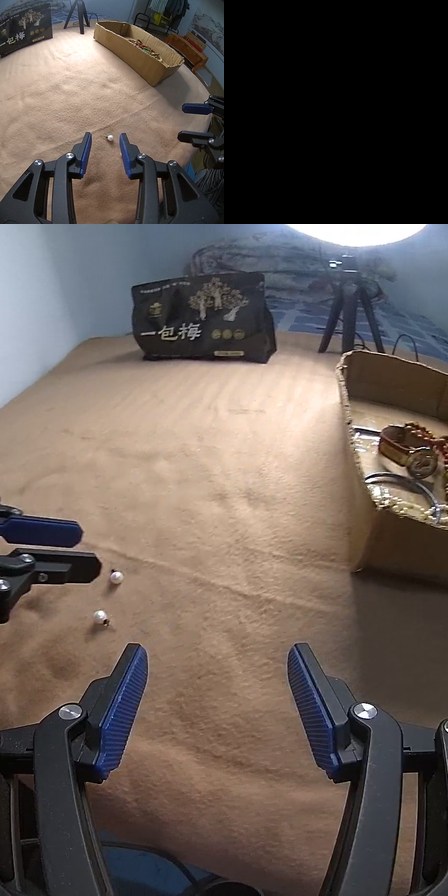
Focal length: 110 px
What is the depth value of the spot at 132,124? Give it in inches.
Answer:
6.7
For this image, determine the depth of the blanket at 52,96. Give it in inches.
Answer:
6.4
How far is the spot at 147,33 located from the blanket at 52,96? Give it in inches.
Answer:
14.5
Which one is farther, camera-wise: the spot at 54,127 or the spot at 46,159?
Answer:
spot at 54,127
